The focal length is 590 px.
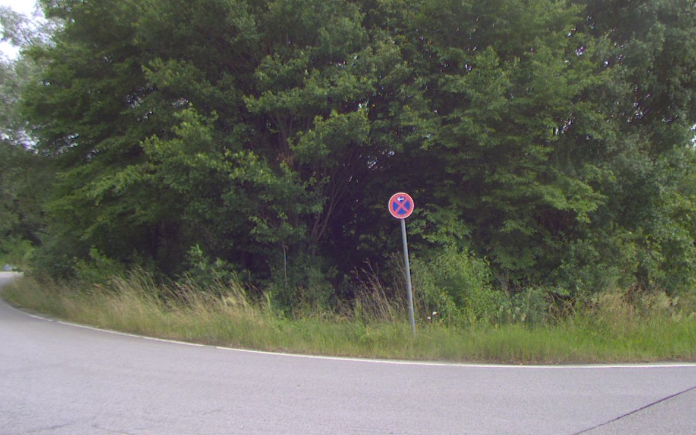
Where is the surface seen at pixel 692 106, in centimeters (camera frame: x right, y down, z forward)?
(849, -263, 1505)

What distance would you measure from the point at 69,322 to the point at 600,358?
1076 centimetres

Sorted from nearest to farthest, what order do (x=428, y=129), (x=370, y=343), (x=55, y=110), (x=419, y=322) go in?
(x=370, y=343), (x=419, y=322), (x=428, y=129), (x=55, y=110)

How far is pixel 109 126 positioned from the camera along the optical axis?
57.6 feet

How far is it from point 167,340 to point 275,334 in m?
1.92

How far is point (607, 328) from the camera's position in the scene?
32.2ft

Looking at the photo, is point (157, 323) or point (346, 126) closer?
point (157, 323)

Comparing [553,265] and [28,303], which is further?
[28,303]

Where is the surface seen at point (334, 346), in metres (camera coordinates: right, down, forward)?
(-0.22, 1.94, 9.15)

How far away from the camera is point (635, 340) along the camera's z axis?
30.5 ft

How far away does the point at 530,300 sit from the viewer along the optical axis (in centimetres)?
1104

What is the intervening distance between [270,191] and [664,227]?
994 cm

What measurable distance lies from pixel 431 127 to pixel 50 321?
942 centimetres

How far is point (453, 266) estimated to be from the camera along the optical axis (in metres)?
10.8

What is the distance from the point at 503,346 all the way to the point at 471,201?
4.62 metres

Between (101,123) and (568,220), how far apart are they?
1298 centimetres

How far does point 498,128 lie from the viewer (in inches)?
544

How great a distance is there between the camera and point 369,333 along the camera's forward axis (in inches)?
370

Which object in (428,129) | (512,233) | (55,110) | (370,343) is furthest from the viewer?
(55,110)

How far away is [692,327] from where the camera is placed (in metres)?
9.73

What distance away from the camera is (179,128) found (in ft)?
42.0

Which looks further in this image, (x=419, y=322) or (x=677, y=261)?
(x=677, y=261)

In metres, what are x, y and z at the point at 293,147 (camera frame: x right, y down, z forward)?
(-1.15, -1.40, 12.36)
